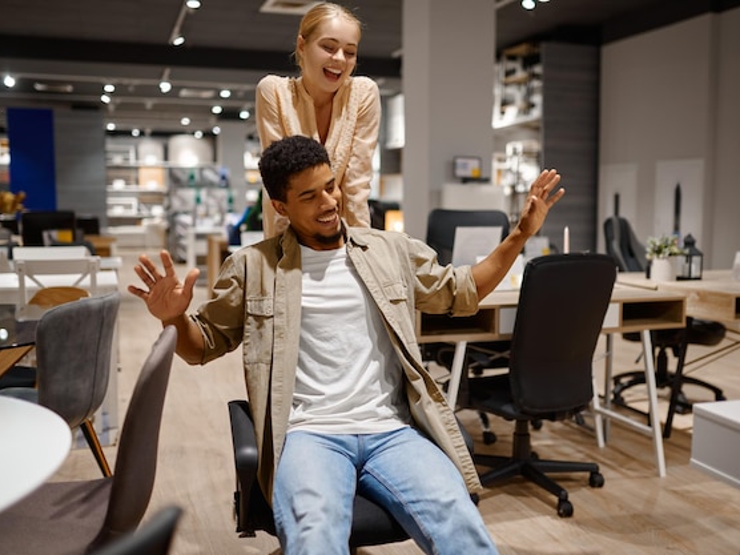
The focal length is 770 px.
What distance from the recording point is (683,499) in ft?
10.8

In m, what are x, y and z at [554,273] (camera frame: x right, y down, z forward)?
(0.71, -0.02, 2.96)

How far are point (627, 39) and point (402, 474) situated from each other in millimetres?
8390

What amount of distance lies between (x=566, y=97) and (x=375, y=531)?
8.44 metres

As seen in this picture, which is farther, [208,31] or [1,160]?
[1,160]

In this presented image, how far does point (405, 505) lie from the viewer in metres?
1.84

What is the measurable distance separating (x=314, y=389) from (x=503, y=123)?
8.95m

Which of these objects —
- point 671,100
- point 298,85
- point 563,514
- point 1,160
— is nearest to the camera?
point 298,85

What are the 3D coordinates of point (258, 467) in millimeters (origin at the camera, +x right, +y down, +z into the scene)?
(-273, 468, 1907)

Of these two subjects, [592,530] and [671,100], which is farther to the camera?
[671,100]

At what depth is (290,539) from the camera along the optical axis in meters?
1.71

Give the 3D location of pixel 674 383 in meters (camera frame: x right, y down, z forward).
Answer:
(1.72, 0.60, 4.35)

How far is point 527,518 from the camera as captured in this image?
10.2ft

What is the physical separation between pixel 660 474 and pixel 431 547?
220 centimetres

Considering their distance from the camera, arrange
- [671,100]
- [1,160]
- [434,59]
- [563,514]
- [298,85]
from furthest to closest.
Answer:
1. [1,160]
2. [671,100]
3. [434,59]
4. [563,514]
5. [298,85]

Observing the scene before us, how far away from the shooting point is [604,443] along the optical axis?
406cm

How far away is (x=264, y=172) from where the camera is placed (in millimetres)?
2121

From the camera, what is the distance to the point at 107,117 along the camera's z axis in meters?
18.8

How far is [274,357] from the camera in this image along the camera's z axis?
2.02 m

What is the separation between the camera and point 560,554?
2.79 m

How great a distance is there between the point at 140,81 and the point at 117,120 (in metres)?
7.44

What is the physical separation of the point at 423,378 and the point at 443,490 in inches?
14.4

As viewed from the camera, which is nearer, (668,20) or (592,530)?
(592,530)
